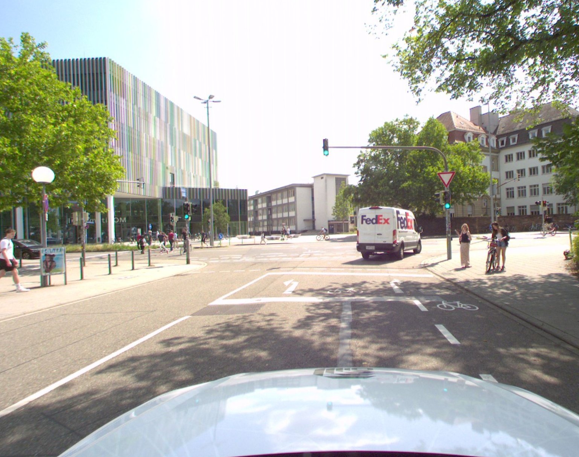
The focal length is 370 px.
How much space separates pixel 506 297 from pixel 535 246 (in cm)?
1688

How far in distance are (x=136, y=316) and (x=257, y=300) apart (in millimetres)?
2341

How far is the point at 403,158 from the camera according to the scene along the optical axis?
47.5 m

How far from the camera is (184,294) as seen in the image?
9.90 metres

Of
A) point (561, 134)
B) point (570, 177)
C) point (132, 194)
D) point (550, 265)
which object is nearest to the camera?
point (561, 134)

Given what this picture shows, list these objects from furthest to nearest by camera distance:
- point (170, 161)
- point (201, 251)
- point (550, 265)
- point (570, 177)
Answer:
1. point (170, 161)
2. point (201, 251)
3. point (550, 265)
4. point (570, 177)

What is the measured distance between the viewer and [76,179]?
62.5 ft

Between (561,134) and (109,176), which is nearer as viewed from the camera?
(561,134)

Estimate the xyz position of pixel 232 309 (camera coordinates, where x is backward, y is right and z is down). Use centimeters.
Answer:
(-746, -108, 159)

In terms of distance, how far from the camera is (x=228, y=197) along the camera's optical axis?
78.1 meters

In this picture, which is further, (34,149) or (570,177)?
(34,149)

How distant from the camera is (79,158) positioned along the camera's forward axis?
1913 centimetres

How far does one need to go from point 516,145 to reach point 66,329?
72283 mm

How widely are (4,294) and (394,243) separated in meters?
13.7

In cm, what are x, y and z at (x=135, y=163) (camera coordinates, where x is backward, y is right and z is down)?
(-6529, -2510, -1076)

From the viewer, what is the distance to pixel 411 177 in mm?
44693

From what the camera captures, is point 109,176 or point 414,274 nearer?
point 414,274

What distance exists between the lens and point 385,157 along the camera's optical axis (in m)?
48.3

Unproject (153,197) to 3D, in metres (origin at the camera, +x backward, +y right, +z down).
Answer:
(-71.28, -24.24, -5.56)

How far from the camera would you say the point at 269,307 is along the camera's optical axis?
725 cm

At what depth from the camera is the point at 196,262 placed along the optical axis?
21288mm

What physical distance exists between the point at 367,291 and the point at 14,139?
57.4 ft

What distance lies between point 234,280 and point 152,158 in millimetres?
64238
